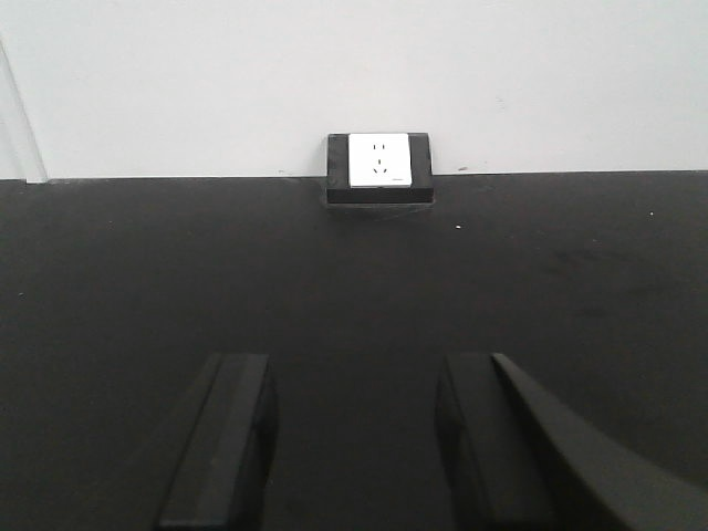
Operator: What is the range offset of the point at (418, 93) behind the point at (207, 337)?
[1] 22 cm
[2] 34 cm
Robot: [1] 22 cm
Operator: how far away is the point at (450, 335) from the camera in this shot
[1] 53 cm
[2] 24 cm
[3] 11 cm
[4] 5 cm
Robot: [1] 53 cm
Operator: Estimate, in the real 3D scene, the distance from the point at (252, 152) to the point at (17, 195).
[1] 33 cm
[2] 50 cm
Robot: [1] 33 cm
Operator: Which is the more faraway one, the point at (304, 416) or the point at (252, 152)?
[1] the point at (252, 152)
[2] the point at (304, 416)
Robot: [1] the point at (252, 152)
